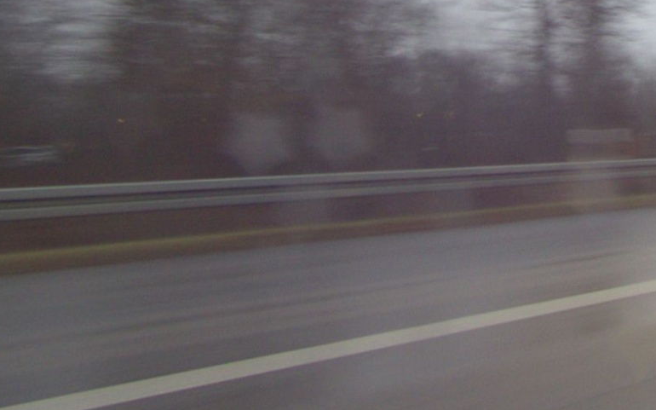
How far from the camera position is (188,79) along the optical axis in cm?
2346

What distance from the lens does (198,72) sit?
24.5 m

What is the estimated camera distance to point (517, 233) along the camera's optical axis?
10.4m

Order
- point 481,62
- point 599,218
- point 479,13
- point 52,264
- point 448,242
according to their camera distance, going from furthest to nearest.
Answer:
point 479,13 > point 481,62 > point 599,218 > point 448,242 > point 52,264

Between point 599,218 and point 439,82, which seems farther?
point 439,82

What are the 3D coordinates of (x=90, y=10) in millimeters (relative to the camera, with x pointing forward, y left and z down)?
(24673, 6424, -5231)

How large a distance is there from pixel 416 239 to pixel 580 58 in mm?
27770

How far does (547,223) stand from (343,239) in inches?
115

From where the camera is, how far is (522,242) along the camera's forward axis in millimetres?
9536

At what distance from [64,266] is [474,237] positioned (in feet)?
14.6

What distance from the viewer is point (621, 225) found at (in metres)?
11.1

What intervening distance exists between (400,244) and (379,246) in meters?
0.29

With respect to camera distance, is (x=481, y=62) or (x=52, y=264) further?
(x=481, y=62)

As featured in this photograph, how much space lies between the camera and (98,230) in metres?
14.0

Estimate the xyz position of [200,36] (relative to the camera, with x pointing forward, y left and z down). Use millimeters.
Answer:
(25722, 3640, -4815)

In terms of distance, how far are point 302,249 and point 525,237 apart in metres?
2.66

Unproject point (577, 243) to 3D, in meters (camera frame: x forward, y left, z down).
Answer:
(9.43, -2.84, 0.44)

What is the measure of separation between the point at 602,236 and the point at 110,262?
551cm

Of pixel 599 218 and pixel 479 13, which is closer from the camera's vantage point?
pixel 599 218

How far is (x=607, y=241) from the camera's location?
946cm

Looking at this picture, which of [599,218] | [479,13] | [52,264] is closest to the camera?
[52,264]

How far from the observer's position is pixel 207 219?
1945 centimetres

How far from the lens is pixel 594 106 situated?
29.4 m
